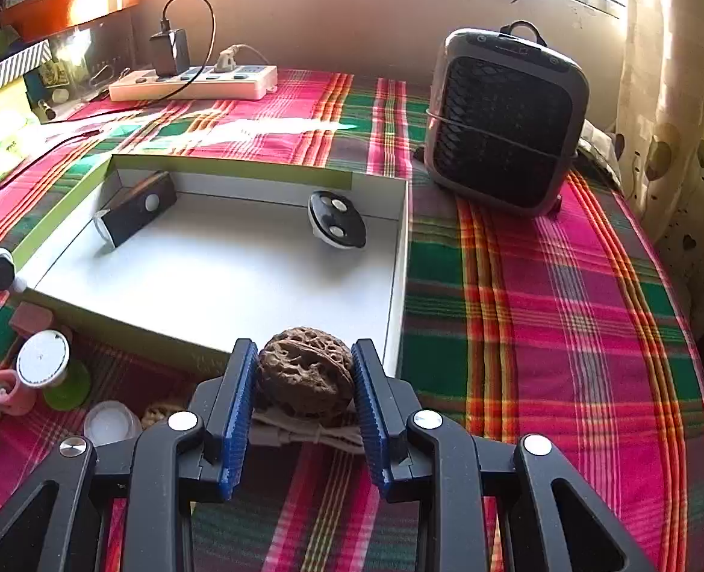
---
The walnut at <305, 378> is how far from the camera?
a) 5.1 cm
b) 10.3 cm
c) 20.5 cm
b

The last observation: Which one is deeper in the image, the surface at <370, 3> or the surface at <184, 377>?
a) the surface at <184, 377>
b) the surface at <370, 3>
b

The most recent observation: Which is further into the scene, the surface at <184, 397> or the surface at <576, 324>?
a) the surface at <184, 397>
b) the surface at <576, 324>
b

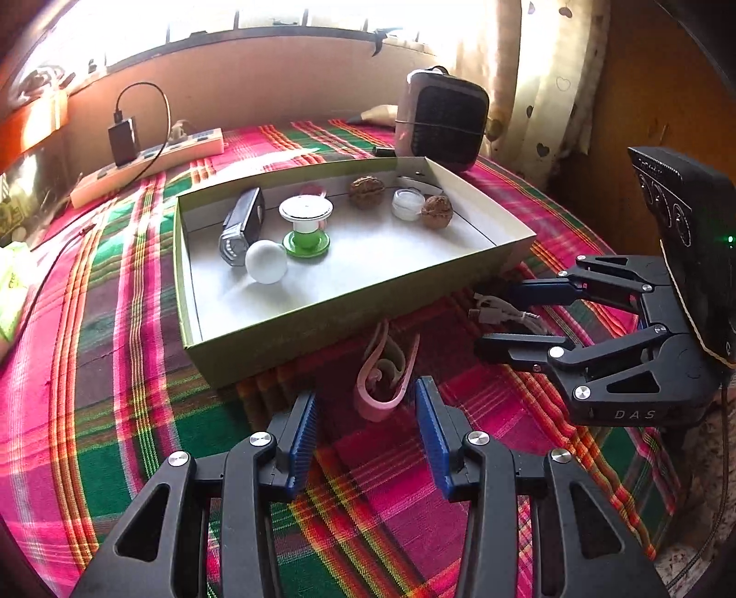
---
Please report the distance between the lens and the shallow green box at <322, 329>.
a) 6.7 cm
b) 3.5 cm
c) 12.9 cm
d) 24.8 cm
c

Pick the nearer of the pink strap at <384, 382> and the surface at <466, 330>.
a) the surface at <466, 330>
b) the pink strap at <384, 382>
b

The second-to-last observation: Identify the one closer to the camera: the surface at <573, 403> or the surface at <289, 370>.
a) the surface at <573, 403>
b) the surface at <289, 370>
b

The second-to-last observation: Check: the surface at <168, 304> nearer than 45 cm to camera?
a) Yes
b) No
a

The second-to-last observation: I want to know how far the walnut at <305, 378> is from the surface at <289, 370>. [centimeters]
0.5 cm

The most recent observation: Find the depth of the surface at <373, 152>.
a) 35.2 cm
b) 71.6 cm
a

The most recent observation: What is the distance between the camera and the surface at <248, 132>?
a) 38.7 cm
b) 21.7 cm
a

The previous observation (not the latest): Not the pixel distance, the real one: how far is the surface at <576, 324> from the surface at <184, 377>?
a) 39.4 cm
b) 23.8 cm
b

